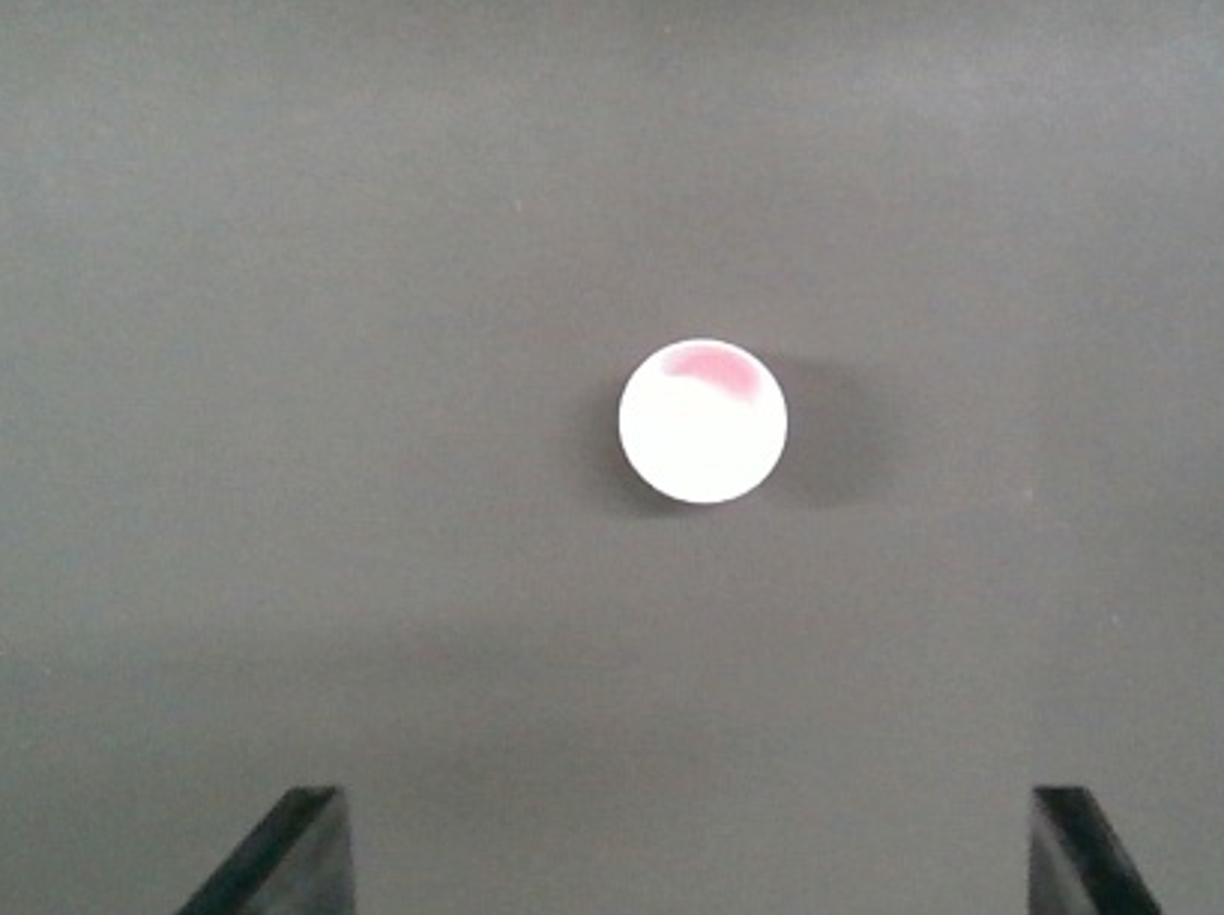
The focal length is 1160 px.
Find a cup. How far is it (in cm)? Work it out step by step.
Location: (701, 423)
Edge pixels: (617, 421), (788, 421)
Apparent size = 788 − 617 = 171 px
Real size ≈ 8.3 cm
Distance = focal length × real size ÷ apparent size = 1160 × 8.3 ÷ 171 = 56.3 cm
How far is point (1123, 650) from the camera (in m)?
0.632
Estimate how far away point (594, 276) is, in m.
0.609
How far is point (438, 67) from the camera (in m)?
0.595
